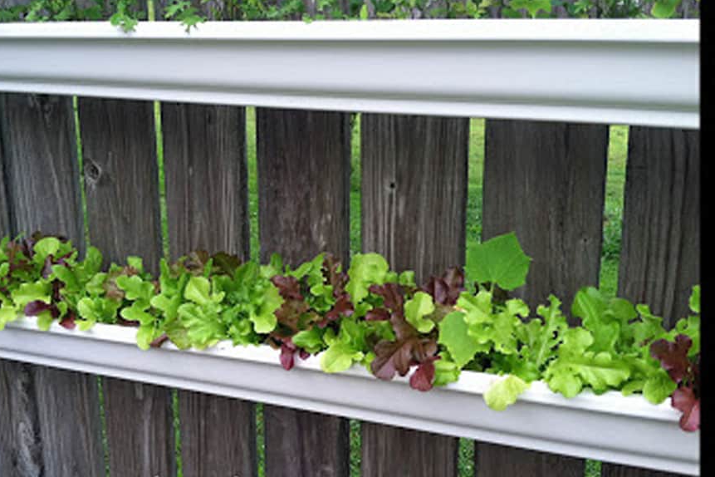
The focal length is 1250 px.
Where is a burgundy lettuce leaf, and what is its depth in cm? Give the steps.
Position in the image: (404, 339)
Edge pixels: (391, 282), (404, 374)
Size in the image = √((404 − 391)² + (374 − 282)²) = 93 px
Physical size ≈ 11.5 cm
Distance from the camera = focal length × physical size ÷ size in the image = 1250 × 11.5 ÷ 93 = 154.6 cm
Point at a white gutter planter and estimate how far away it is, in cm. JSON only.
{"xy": [335, 66], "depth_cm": 149.2}
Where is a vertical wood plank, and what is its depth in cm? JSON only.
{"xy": [213, 229], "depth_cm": 181.9}
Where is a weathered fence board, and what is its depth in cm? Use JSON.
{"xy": [564, 263], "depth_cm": 164.8}
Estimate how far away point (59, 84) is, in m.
1.664
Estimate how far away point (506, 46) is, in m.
1.411
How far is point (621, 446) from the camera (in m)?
1.514
